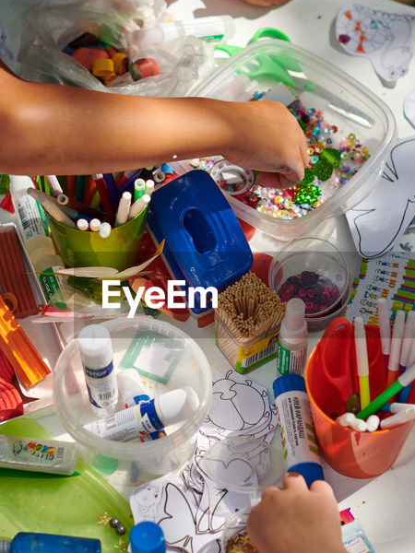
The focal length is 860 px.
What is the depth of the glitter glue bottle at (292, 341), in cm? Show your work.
Edge pixels: (295, 297), (291, 373)
True size ≈ 9.0 cm
Size in the image = √((295 − 291)² + (373 − 297)²) = 76 px
Distance = focal length × true size / size in the image = 860 × 9.0 / 76 = 101.8 cm
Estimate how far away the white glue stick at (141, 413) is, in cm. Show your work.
Edge pixels: (99, 437), (197, 397)
True size ≈ 11.8 cm
Size in the image = √((197 − 99)² + (437 − 397)²) = 106 px
Distance = focal length × true size / size in the image = 860 × 11.8 / 106 = 95.7 cm
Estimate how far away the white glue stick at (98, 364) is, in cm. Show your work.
Edge pixels: (92, 324), (106, 414)
True size ≈ 9.9 cm
Size in the image = √((106 − 92)² + (414 − 324)²) = 91 px
Distance = focal length × true size / size in the image = 860 × 9.9 / 91 = 93.6 cm
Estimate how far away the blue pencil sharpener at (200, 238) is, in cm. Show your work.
Edge pixels: (170, 181), (227, 286)
True size ≈ 14.9 cm
Size in the image = √((227 − 170)² + (286 − 181)²) = 119 px
Distance = focal length × true size / size in the image = 860 × 14.9 / 119 = 107.7 cm
